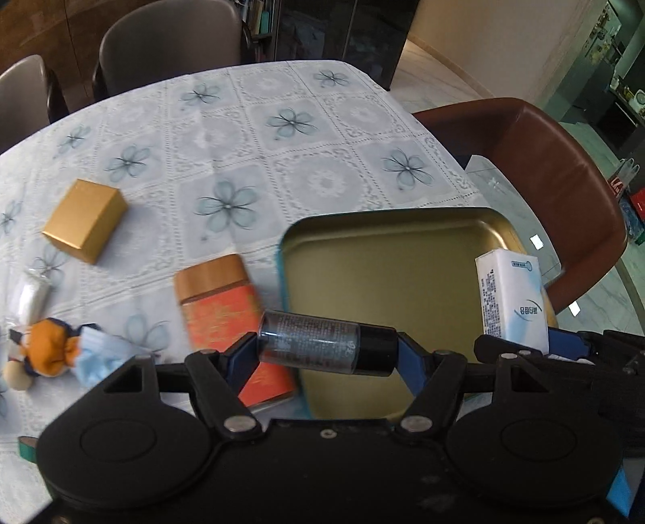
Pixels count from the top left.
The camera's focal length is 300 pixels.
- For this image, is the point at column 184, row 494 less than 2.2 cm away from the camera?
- No
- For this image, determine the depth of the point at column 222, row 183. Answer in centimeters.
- Roughly 34.7 cm
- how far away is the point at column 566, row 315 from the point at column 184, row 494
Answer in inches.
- Roughly 74.5 in
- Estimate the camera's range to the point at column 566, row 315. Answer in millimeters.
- Roughly 1313 mm
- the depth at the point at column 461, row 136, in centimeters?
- Roughly 70.8 cm
